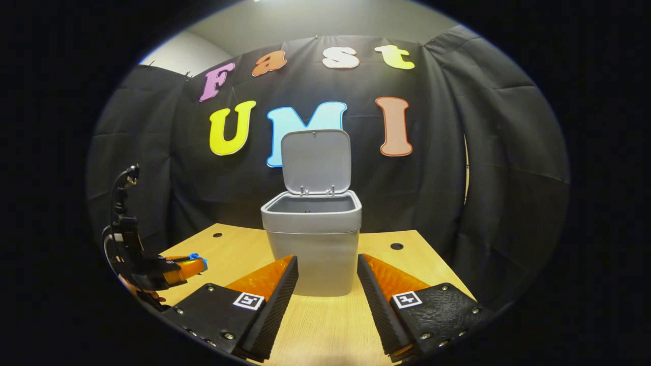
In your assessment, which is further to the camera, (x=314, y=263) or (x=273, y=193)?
(x=273, y=193)

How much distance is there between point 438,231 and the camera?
656 millimetres

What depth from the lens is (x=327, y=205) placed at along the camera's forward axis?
0.459 metres

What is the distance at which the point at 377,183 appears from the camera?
2.156ft

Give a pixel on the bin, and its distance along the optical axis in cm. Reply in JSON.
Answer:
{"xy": [313, 243], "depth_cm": 29.3}

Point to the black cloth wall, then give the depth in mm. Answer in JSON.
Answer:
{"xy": [458, 152], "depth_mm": 547}

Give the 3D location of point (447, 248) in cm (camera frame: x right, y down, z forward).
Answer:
(66.3, 38.5, 64.8)

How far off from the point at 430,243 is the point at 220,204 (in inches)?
45.01

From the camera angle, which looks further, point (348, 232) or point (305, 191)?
point (305, 191)

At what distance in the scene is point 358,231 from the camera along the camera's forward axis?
0.292 meters

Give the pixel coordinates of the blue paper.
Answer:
(195, 256)

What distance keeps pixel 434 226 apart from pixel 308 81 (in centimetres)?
99.1

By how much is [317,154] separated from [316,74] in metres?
0.519

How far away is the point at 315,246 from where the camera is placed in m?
0.295

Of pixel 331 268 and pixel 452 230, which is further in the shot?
pixel 452 230

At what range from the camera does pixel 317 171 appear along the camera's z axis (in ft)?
1.444

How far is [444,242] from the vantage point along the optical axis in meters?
0.652

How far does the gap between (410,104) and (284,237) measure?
0.743 metres

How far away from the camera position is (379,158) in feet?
2.054

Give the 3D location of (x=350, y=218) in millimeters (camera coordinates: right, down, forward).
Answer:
(41, 63, 280)
